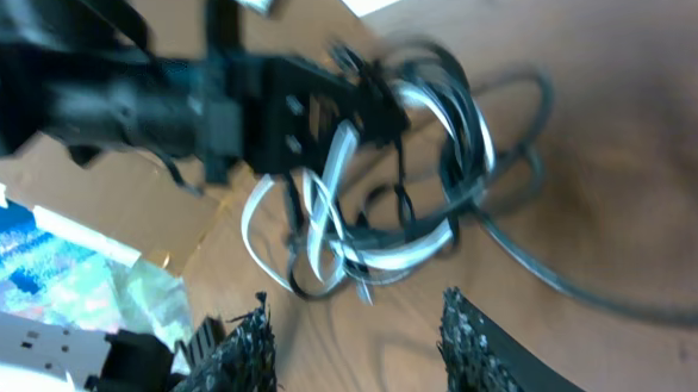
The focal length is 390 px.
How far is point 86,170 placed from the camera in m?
0.826

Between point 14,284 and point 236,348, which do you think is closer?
point 236,348

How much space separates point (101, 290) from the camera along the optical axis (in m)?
0.897

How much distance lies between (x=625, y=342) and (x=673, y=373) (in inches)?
0.94

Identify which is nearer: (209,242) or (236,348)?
(236,348)

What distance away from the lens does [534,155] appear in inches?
13.30

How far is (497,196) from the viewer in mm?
345

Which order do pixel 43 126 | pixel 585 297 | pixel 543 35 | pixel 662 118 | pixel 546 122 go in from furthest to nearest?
pixel 543 35 > pixel 546 122 > pixel 662 118 > pixel 585 297 > pixel 43 126

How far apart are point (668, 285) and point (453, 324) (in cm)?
21.1

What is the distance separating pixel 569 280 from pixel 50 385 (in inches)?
17.39

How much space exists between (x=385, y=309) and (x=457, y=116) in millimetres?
231

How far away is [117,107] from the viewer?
0.656 feet

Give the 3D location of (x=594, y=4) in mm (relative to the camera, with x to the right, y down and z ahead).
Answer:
(243, -190, 382)

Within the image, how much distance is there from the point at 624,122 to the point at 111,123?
0.346m

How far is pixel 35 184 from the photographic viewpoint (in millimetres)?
790

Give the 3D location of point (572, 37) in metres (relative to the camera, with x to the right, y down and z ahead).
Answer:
(0.219, -0.156, 0.379)

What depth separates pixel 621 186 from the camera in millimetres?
268

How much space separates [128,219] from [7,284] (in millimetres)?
267

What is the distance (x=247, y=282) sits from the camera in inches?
25.08

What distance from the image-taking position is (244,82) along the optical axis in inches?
7.15

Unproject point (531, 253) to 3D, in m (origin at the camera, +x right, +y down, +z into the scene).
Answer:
(0.137, 0.043, 0.291)

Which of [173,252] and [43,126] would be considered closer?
[43,126]

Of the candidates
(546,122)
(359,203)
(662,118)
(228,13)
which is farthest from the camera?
(359,203)
